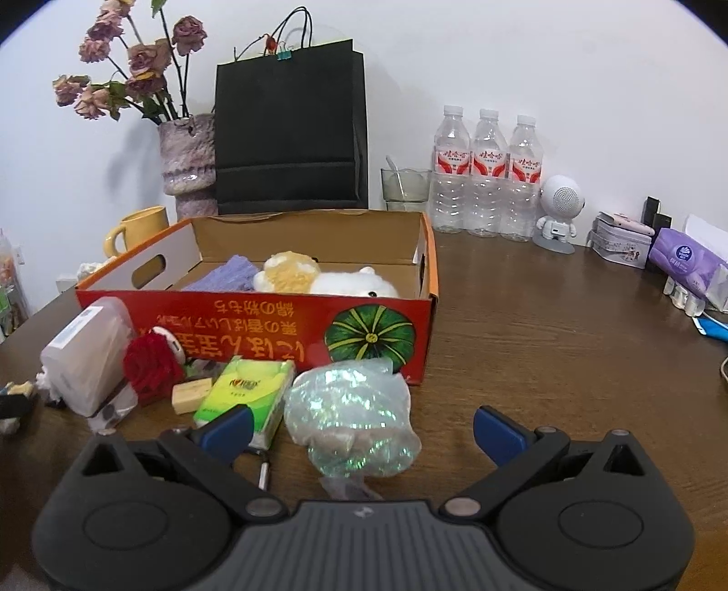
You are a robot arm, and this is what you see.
<question>Turning the photo upside down by flipping it top to bottom, on which side would the yellow mug appear, right or left?
a: right
b: left</question>
<answer>b: left</answer>
<question>In the picture, is moving to the yellow mug from the centre a move towards or away from the left edge?
a: towards
b: away from</question>
<answer>a: towards</answer>
